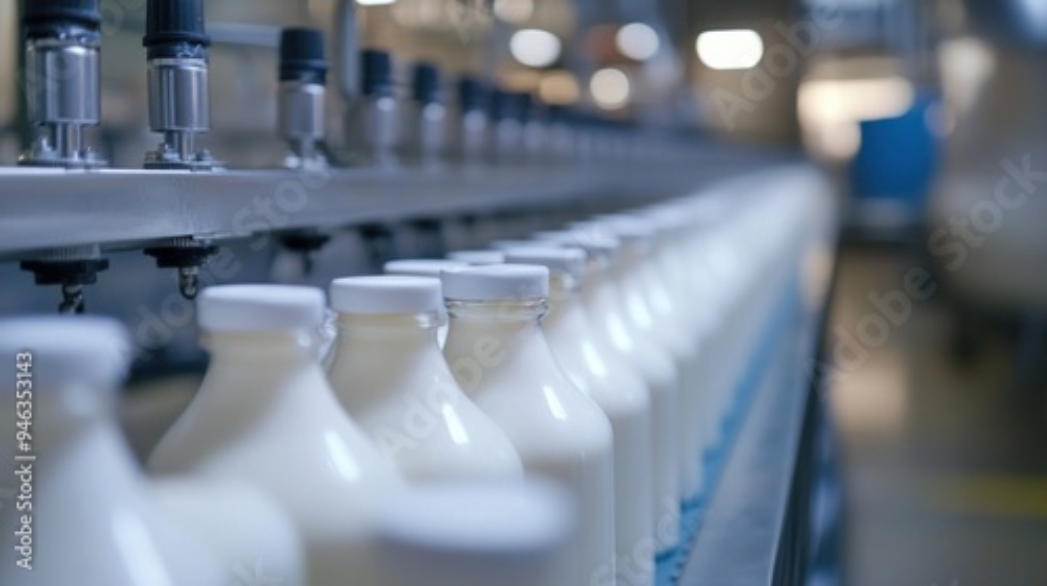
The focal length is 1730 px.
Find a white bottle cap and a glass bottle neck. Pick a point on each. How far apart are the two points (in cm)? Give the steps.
White bottle cap: pixel (260, 308), depth ≈ 66.2 cm
Glass bottle neck: pixel (262, 346), depth ≈ 67.6 cm
Offset across the image ≈ 1.5 cm
Depth offset = 67.6 − 66.2 = 1.4 cm
Straight-line distance = √(offset across the image² + depth offset²) = √(1.5² + 1.4²) = 2.1 cm
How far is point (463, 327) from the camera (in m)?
0.772
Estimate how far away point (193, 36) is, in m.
0.843
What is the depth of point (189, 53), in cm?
84.7
